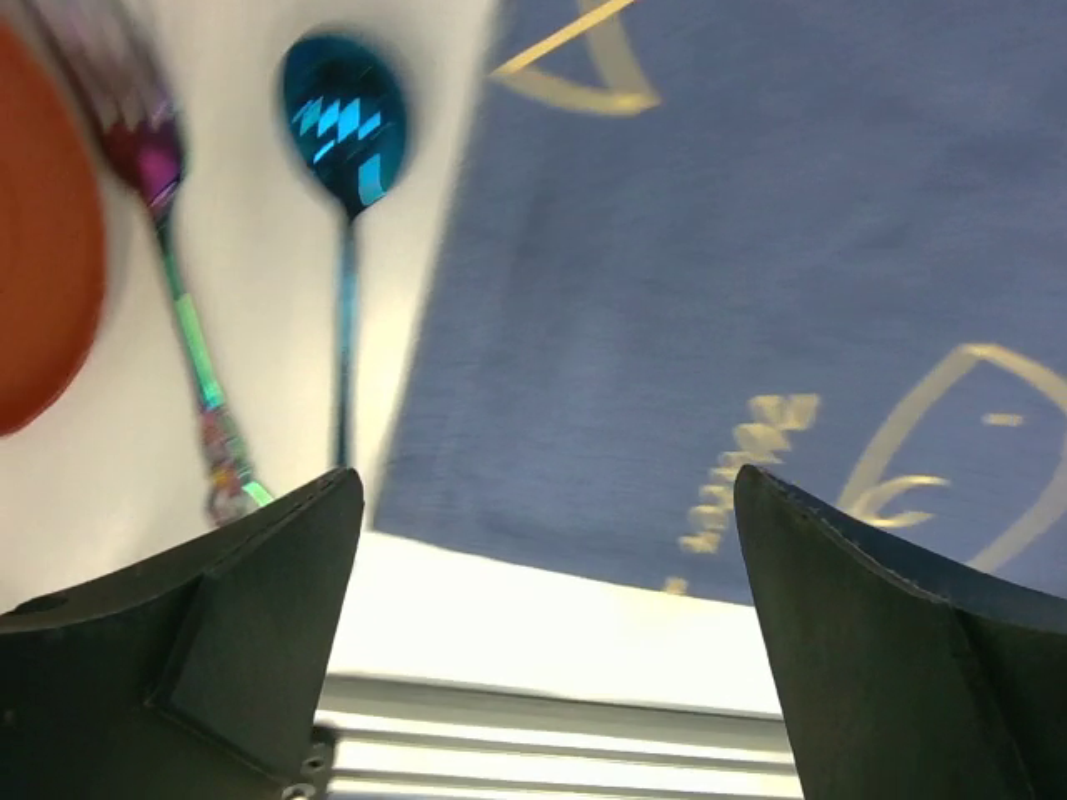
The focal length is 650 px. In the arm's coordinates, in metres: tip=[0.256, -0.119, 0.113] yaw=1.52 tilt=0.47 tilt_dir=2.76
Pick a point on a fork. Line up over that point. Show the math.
Fork: at (105, 57)
Spot straight below the gripper: (504, 343)
Gap right in the picture ≈ -0.112 m
Gap up in the picture ≈ 0.093 m
Picture right, in the arm's axes = (cos(yaw), sin(yaw)) = (cos(1.52), sin(1.52)) = (0.051, 0.999)
Picture up, in the arm's axes = (-sin(yaw), cos(yaw)) = (-0.999, 0.051)
Move = gap right × picture right + gap up × picture up = -0.112 × (0.051, 0.999) + 0.093 × (-0.999, 0.051) = (-0.099, -0.107) m
New position = tip + move = (0.256, -0.119) + (-0.099, -0.107) = (0.157, -0.226) m
Length of the move = √((-0.099)² + (-0.107)²) = 0.146 m
Lined up already (within 0.02 m)? 0.146 ≥ 0.02, so no
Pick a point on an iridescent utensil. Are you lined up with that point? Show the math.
Iridescent utensil: at (342, 100)
Spot straight below the gripper: (504, 343)
Gap right in the picture ≈ -0.046 m
Gap up in the picture ≈ 0.082 m
Picture right, in the arm's axes = (cos(yaw), sin(yaw)) = (cos(1.52), sin(1.52)) = (0.051, 0.999)
Picture up, in the arm's axes = (-sin(yaw), cos(yaw)) = (-0.999, 0.051)
Move = gap right × picture right + gap up × picture up = -0.046 × (0.051, 0.999) + 0.082 × (-0.999, 0.051) = (-0.084, -0.042) m
New position = tip + move = (0.256, -0.119) + (-0.084, -0.042) = (0.172, -0.161) m
Length of the move = √((-0.084)² + (-0.042)²) = 0.094 m
Lined up (within 0.02 m)? 0.094 ≥ 0.02, so no
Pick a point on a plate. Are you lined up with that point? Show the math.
Plate: at (54, 254)
Spot straight below the gripper: (504, 343)
Gap right in the picture ≈ -0.140 m
Gap up in the picture ≈ 0.039 m
Picture right, in the arm's axes = (cos(yaw), sin(yaw)) = (cos(1.52), sin(1.52)) = (0.051, 0.999)
Picture up, in the arm's axes = (-sin(yaw), cos(yaw)) = (-0.999, 0.051)
Move = gap right × picture right + gap up × picture up = -0.140 × (0.051, 0.999) + 0.039 × (-0.999, 0.051) = (-0.046, -0.138) m
New position = tip + move = (0.256, -0.119) + (-0.046, -0.138) = (0.210, -0.257) m
Length of the move = √((-0.046)² + (-0.138)²) = 0.145 m
Lined up (within 0.02 m)? 0.145 ≥ 0.02, so no
